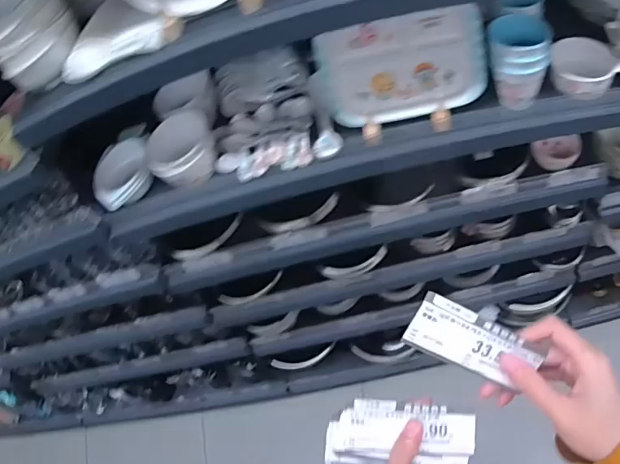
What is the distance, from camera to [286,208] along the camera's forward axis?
3.076ft

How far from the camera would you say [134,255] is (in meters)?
0.97

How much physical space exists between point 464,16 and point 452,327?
483 millimetres

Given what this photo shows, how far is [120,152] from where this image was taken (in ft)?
2.72

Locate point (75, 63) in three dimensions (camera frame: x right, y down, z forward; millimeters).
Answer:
(-315, -214, 569)

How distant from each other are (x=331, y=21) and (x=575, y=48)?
388mm

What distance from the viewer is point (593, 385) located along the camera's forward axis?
0.28 meters

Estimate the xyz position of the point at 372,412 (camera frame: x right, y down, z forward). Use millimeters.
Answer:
(43, 136, 358)

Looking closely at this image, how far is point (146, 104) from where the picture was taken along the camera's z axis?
859mm

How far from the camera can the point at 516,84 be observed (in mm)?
645

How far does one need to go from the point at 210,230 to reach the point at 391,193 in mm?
353

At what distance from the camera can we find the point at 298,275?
3.526ft

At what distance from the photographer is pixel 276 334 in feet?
4.35

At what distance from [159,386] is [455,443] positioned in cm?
142.7

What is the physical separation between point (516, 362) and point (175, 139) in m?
0.62

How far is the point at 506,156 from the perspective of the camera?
0.88 metres

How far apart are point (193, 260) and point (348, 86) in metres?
0.45

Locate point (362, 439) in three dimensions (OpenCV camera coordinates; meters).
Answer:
(0.034, 0.157, 0.355)
